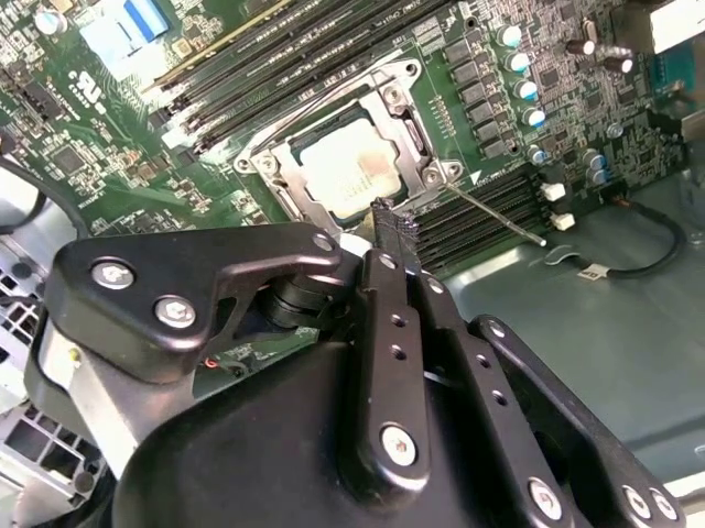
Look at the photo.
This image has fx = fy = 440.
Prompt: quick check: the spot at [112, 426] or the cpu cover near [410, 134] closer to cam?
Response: the spot at [112, 426]

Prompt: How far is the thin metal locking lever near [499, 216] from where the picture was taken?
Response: 23.8 centimeters

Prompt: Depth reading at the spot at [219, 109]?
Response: 20.4 centimeters

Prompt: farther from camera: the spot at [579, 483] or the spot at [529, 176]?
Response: the spot at [529, 176]

